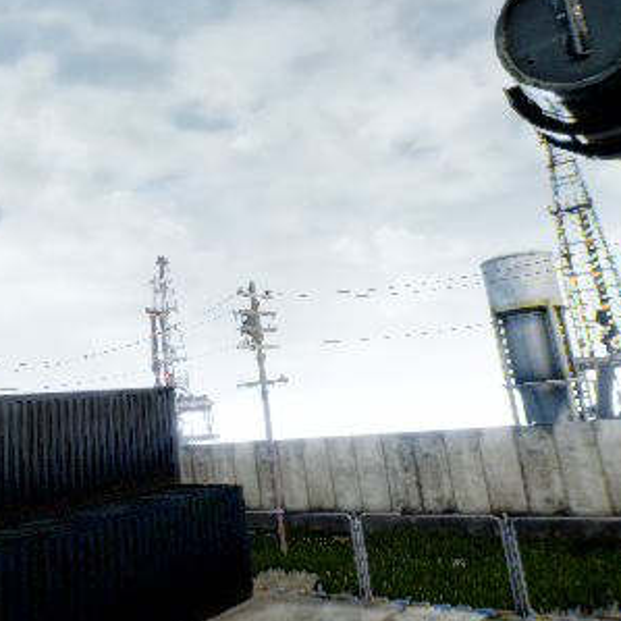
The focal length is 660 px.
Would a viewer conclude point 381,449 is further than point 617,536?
Yes

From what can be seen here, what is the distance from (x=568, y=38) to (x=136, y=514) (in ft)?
49.0

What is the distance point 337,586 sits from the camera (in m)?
19.6

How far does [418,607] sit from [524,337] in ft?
89.5

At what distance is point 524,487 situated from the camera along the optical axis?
24.8 meters

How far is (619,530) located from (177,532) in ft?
46.6

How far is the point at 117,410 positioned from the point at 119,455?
1.29 m

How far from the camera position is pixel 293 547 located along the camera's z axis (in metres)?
25.1

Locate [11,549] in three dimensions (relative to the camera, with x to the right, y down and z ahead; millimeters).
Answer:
(-6072, 4752, 13077)

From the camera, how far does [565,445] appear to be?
2424 centimetres

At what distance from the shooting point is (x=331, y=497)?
28.4m

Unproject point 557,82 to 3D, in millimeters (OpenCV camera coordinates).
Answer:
(1365, -1323, 3950)

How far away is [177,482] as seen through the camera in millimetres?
21096

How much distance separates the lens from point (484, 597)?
59.5ft

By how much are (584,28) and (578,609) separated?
1678 cm

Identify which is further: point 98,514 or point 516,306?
point 516,306

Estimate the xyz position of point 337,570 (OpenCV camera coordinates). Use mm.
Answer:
(539, 7644, 21281)

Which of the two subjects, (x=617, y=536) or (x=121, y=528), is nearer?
(x=121, y=528)

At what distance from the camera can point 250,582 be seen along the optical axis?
19.4m

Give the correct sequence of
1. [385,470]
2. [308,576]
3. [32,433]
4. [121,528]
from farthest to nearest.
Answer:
[385,470]
[308,576]
[32,433]
[121,528]

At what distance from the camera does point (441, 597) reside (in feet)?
63.1

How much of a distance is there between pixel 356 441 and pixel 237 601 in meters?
10.1

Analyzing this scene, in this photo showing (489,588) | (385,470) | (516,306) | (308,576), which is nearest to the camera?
(489,588)
